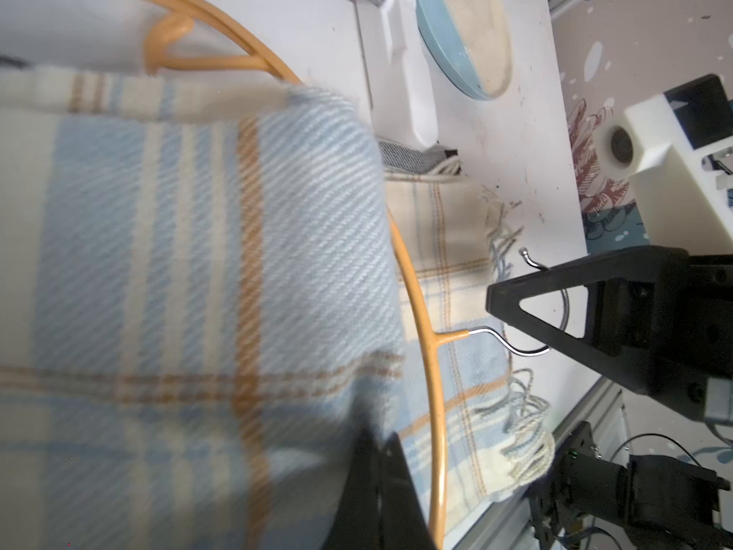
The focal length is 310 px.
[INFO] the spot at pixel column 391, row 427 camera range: 0.091 m
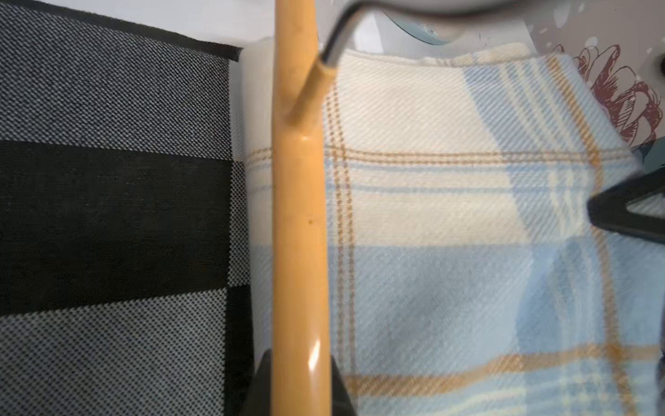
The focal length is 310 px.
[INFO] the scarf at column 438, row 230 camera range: 0.169 m
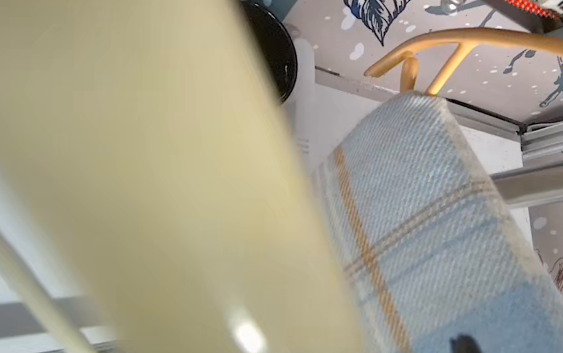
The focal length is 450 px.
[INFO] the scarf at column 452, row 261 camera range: 0.170 m
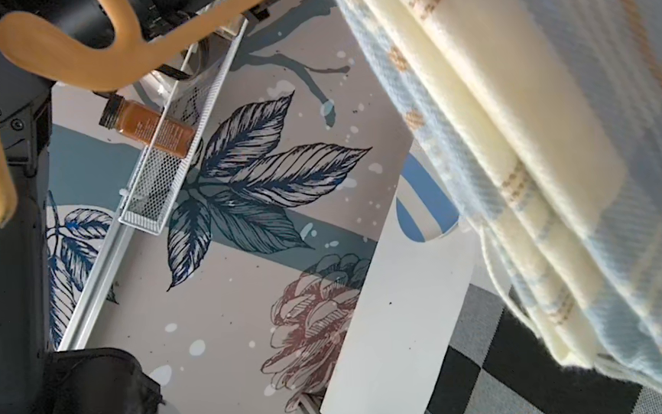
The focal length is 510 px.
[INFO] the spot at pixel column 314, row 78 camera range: 0.847 m
